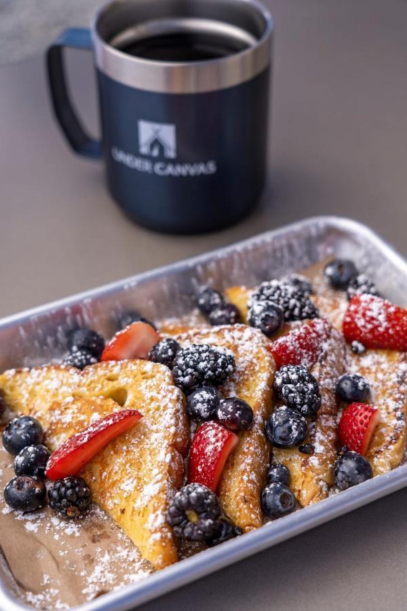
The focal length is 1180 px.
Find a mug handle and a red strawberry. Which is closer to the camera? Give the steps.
Mug handle: pixel (63, 94), depth ≈ 61.8 cm
Red strawberry: pixel (89, 443), depth ≈ 45.7 cm
Compare the depths: 45.7 < 61.8
Closer: red strawberry
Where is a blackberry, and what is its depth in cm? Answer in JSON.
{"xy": [286, 299], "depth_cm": 52.4}
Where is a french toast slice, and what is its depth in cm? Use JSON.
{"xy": [260, 402], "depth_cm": 47.2}
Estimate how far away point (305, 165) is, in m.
0.674
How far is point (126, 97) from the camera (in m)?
0.551
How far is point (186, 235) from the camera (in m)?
0.613
